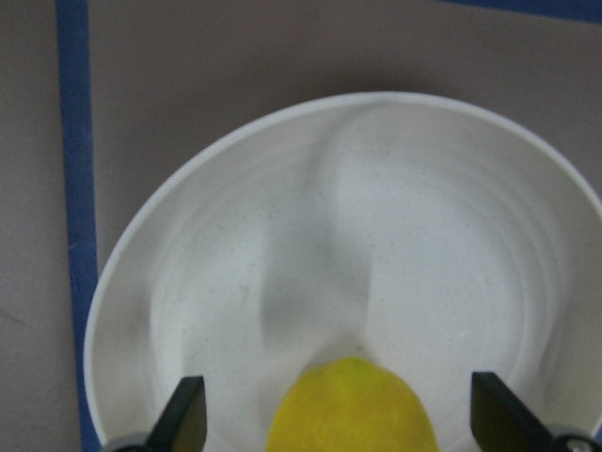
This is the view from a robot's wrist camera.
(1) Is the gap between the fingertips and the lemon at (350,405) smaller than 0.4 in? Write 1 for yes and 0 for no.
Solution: 0
